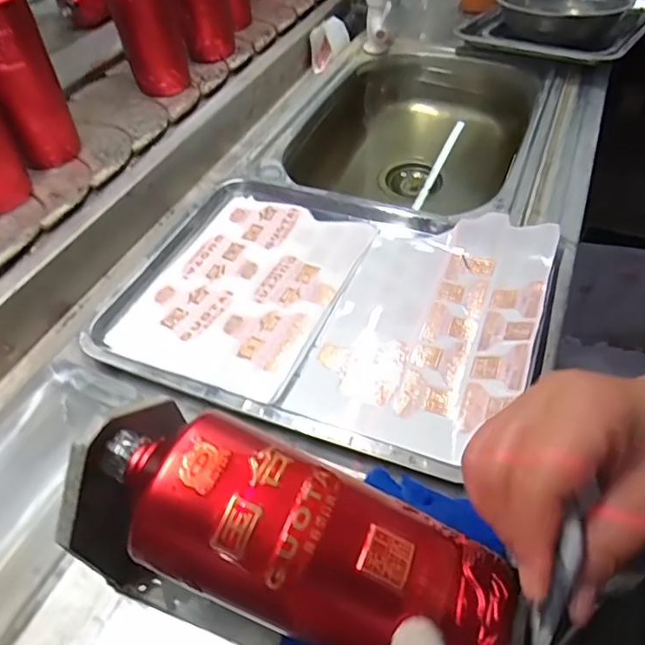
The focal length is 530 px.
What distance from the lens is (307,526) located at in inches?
9.66

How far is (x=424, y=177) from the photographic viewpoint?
2.518 feet

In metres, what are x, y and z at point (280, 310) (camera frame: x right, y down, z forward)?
(-0.039, -0.012, 0.501)

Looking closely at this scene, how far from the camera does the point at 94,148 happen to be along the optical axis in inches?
26.15

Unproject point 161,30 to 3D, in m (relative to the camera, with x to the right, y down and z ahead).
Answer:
(-0.209, -0.383, 0.694)

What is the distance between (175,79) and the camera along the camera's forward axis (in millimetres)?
732

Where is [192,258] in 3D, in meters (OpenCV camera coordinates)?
(-0.135, -0.067, 0.554)

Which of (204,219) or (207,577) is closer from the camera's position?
(207,577)

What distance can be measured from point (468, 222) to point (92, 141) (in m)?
0.478

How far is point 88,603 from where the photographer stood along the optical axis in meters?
0.351

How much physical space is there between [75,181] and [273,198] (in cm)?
22.7

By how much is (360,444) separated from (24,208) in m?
0.461

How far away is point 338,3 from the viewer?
2.997 ft

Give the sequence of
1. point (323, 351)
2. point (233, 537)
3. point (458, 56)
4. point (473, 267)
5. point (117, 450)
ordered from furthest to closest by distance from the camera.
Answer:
1. point (458, 56)
2. point (473, 267)
3. point (323, 351)
4. point (117, 450)
5. point (233, 537)

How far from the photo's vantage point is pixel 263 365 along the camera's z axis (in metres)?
0.458

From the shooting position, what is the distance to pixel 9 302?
494mm

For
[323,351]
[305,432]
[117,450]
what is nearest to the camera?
[117,450]

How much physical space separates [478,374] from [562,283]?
14.5 centimetres

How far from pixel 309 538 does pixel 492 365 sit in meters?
0.247

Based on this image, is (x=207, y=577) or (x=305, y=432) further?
(x=305, y=432)

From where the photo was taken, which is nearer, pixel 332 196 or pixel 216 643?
pixel 216 643

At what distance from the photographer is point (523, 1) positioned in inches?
35.29

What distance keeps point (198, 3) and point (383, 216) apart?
44.2 centimetres
